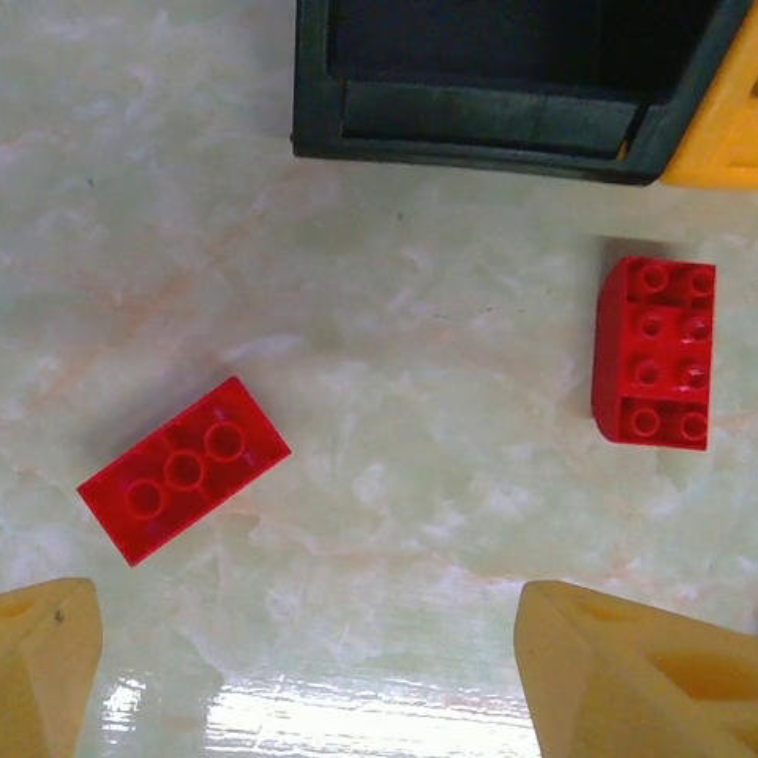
Pointing the fingers straight at the black bin @ (490, 81) calls for a shift of 5 cm right and 6 cm up.
The lateral correction needed for the red brick @ (185, 468) is to the left.
Looking down the gripper's axis, the fingertips are behind the black bin @ (490, 81) by 14 cm.
